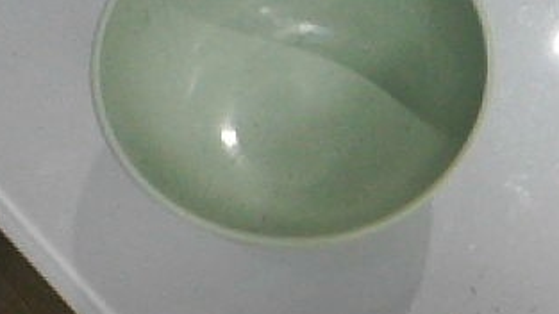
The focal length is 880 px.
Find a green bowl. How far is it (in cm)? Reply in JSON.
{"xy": [292, 63], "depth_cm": 35.5}
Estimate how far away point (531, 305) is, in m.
0.333
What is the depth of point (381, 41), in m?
0.341
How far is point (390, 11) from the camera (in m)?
0.330
